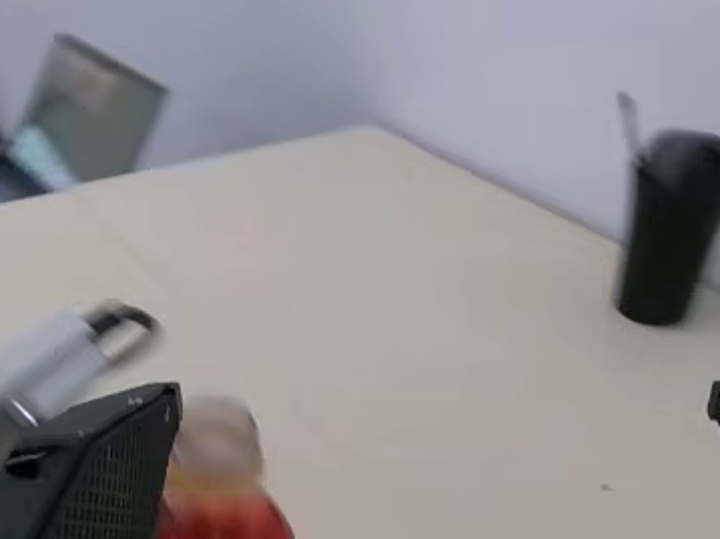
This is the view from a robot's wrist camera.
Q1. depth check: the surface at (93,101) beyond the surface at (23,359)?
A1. Yes.

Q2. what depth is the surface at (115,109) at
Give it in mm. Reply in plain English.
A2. Around 982 mm.

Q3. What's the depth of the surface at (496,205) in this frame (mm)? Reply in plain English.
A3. It's about 797 mm away.

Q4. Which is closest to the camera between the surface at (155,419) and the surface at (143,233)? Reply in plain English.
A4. The surface at (155,419).

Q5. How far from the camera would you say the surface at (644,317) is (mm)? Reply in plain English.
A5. Looks like 619 mm.

